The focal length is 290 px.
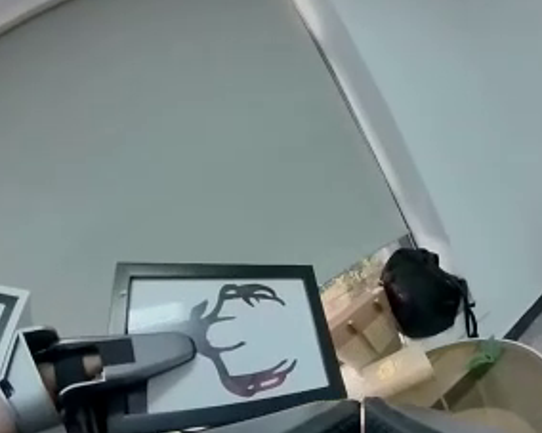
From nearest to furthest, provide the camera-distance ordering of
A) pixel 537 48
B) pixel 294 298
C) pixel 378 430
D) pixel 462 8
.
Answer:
1. pixel 378 430
2. pixel 294 298
3. pixel 537 48
4. pixel 462 8

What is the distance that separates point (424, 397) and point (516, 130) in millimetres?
1641

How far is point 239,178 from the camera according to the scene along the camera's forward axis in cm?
126.9

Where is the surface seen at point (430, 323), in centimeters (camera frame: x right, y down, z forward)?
(62.3, 42.7, 98.0)

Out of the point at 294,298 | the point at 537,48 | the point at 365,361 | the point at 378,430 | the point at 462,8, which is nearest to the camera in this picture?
the point at 378,430

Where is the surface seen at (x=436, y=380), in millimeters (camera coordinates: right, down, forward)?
(477, 498, 685)

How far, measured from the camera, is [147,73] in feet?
4.27

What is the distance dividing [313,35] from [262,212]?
1022 millimetres

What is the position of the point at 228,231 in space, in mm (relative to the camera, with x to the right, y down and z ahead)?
(-176, 61, 1220)

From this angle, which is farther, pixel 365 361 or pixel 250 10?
pixel 250 10

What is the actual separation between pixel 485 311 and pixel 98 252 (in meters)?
1.73

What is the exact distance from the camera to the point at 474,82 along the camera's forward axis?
132.6 cm

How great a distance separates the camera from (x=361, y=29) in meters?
1.26

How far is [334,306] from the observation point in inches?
61.30

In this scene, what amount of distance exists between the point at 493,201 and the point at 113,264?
1.76 meters

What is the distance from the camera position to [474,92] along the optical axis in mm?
1310

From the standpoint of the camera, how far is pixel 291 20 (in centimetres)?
147.0

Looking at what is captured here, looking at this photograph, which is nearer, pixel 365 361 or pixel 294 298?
pixel 294 298

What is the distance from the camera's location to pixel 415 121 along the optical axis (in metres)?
1.20

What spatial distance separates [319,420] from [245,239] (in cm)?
115.0

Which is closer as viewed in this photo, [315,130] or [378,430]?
[378,430]

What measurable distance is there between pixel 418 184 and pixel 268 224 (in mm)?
694

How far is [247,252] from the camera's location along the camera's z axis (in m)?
1.21
